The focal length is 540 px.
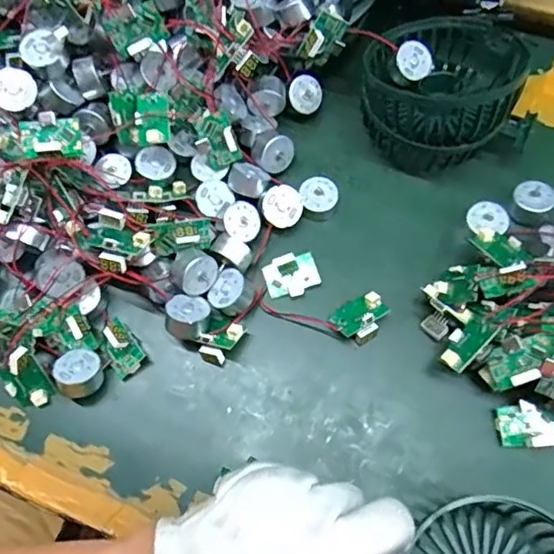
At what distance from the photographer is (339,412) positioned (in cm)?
28.8

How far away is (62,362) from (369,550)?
0.582 ft

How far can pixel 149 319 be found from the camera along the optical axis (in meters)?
0.32

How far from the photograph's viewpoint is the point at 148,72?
31.2cm

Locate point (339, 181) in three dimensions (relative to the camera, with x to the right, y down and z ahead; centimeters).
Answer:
(3.9, -6.0, 34.1)

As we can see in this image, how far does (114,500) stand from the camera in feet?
0.90

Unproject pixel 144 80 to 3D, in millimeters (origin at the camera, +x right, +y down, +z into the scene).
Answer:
(-77, -114, 314)

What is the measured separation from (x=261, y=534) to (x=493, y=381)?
13.7 cm

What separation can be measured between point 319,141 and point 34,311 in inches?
7.83

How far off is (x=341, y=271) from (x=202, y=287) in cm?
8.0

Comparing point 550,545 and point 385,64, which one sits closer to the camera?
point 550,545

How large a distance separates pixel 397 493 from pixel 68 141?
25.1 centimetres

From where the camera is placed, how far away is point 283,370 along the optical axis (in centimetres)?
29.7

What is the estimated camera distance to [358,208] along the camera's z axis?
0.33m

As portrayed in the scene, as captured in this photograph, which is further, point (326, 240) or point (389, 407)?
point (326, 240)

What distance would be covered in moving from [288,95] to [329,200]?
7.4 cm

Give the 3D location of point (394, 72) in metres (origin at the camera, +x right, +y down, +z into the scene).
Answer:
(0.072, -0.126, 0.333)

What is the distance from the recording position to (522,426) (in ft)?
0.90

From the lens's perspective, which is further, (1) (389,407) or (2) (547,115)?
(2) (547,115)

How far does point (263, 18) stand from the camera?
0.34m

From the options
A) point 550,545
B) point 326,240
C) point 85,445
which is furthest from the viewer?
point 326,240

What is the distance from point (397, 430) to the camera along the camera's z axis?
0.934ft

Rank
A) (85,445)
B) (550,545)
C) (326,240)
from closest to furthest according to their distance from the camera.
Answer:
1. (550,545)
2. (85,445)
3. (326,240)
